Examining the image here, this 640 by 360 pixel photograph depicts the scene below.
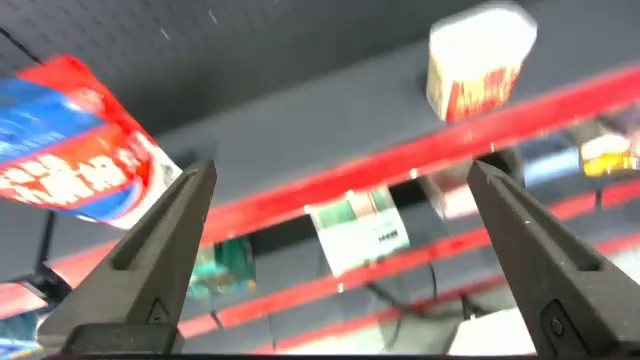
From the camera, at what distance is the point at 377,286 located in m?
1.012

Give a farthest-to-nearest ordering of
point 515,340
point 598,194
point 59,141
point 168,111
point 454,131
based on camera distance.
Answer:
1. point 515,340
2. point 598,194
3. point 168,111
4. point 454,131
5. point 59,141

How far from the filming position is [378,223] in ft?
2.224

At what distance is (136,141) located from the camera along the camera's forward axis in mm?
290

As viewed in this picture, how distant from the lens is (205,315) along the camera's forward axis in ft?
2.298

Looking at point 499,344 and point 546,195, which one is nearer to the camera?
point 546,195

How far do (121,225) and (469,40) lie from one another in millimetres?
400

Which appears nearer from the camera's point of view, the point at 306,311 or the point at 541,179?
the point at 541,179

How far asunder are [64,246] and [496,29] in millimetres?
514

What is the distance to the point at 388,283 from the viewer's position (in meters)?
1.012

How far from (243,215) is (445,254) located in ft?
1.673

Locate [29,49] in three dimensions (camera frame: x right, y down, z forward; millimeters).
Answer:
(-427, -203, 479)

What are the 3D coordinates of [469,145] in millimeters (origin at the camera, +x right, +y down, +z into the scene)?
(167, -46, 366)

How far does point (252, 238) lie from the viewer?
0.765 m

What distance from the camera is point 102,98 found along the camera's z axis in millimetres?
245

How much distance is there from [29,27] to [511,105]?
0.637 m

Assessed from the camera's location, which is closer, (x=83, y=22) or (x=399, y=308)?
(x=83, y=22)

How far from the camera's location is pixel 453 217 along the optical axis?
70.8 cm

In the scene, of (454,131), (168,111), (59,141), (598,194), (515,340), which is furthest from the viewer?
(515,340)

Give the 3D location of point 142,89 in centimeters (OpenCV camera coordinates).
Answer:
(-27.4, -15.1, 50.3)

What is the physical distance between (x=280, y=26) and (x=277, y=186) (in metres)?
0.278

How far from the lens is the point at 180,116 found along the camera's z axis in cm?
45.0

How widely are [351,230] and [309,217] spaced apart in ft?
0.417
